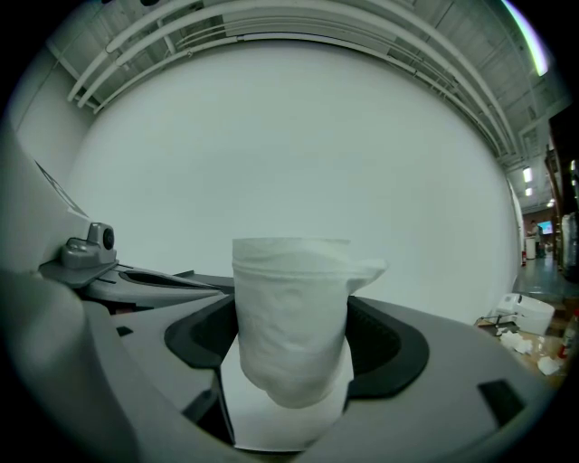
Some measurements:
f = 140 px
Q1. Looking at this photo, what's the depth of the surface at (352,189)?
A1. Around 35.1 cm.

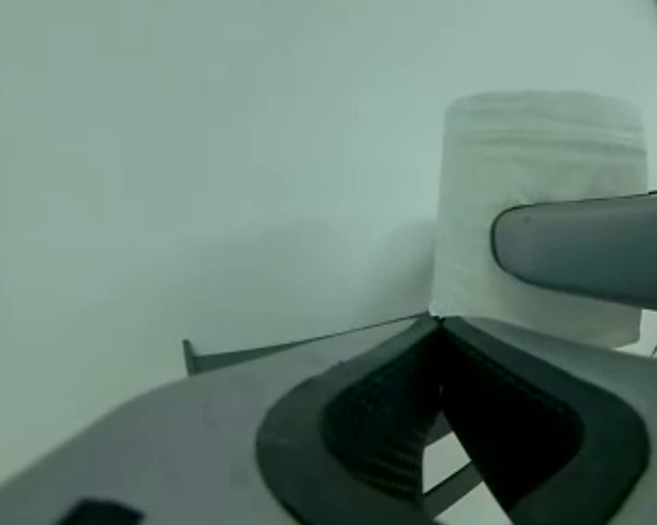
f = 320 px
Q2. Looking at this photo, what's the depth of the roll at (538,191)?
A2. Around 8.9 cm.

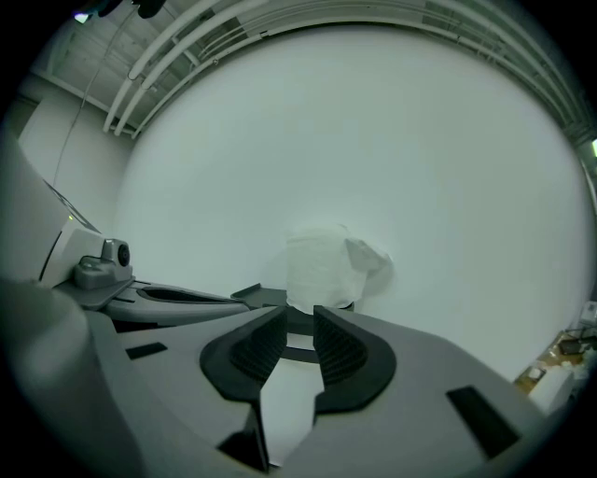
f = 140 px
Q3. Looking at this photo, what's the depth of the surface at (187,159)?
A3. Around 40.8 cm.

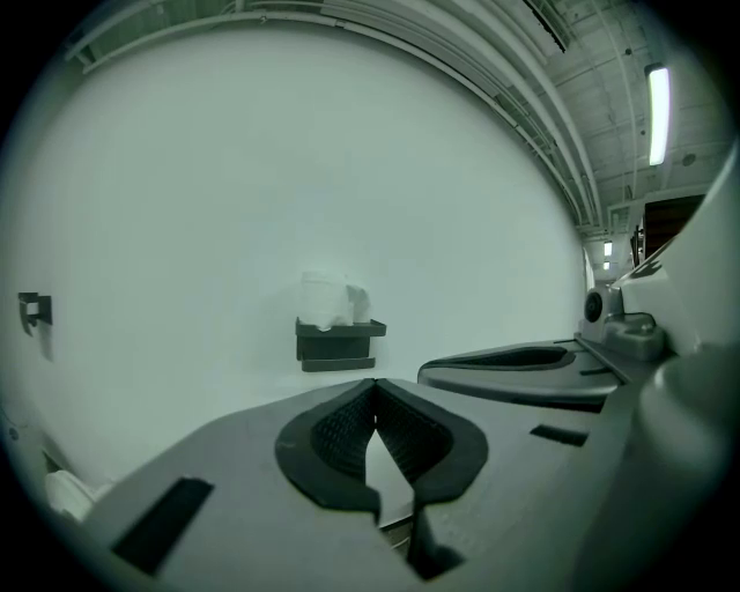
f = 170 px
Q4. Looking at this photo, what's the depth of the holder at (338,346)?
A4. Around 38.4 cm.

